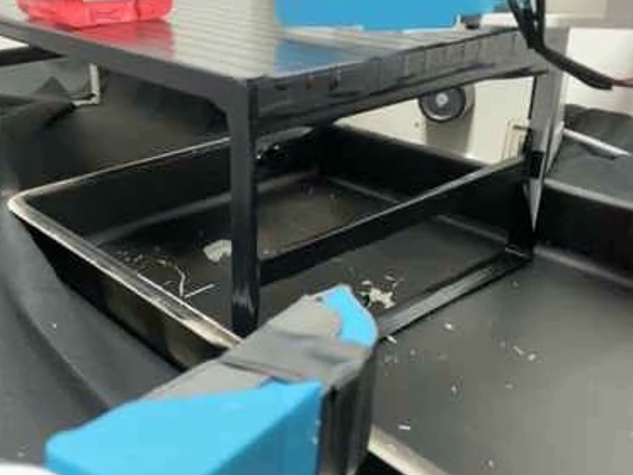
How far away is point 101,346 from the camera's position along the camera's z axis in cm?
37.8

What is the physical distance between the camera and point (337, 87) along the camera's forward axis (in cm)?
32.1

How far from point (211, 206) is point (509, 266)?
217 millimetres

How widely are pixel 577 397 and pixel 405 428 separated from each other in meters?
0.085

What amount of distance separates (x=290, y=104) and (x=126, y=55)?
0.308 ft

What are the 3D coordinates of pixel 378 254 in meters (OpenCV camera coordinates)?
(0.040, 0.011, 0.498)

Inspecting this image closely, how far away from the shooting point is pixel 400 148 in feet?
1.905

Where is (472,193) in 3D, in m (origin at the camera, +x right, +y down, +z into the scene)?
(0.089, -0.026, 0.449)

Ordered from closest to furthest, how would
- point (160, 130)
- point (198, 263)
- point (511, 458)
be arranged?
point (511, 458)
point (198, 263)
point (160, 130)

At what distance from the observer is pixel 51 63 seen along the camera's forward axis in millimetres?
959

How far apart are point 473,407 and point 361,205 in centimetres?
25.4

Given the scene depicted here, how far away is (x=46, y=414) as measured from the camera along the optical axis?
0.333 m

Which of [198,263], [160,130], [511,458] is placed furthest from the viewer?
[160,130]

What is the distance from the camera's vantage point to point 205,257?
49.4cm

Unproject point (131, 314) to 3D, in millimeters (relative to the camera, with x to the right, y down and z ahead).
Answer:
(-95, 39, 383)

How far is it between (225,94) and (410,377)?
0.168 meters

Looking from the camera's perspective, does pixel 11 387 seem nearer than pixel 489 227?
Yes

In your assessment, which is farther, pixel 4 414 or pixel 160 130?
pixel 160 130

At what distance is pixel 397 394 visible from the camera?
1.192ft

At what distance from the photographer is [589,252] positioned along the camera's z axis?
0.486 meters

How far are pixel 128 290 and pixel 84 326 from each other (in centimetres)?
3.5

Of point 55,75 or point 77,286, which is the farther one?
point 55,75

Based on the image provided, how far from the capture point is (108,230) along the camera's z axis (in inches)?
20.32
